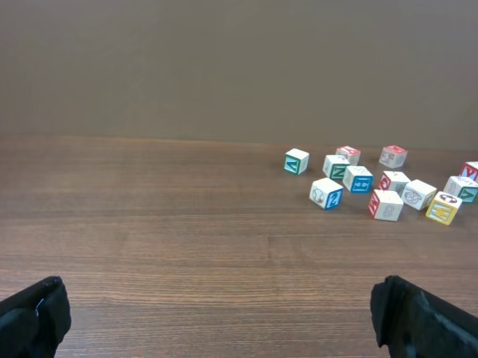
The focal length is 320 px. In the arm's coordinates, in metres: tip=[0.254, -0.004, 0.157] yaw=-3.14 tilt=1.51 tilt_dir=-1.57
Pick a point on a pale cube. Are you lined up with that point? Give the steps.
Pale cube: at (418, 193)
Going straight down, the gripper lands: below the image
Offset right in the image ≈ 0.280 m
Offset up in the image ≈ 0.316 m
Image right, in the arm's axes = (cos(yaw), sin(yaw)) = (cos(-3.14), sin(-3.14)) = (-1.000, -0.002)
Image up, in the arm's axes = (-sin(yaw), cos(yaw)) = (0.002, -1.000)
Move = offset right * image right + offset up * image up = 0.280 * (-1.000, -0.002) + 0.316 * (0.002, -1.000) = (-0.279, -0.317) m
Target = tip + move = (0.254, -0.004) + (-0.279, -0.317) = (-0.025, -0.321) m
Length of the move = sqrt((-0.279)^2 + (-0.317)^2) = 0.422 m
Lined up (within 0.02 m)? 0.422 >= 0.02, so no
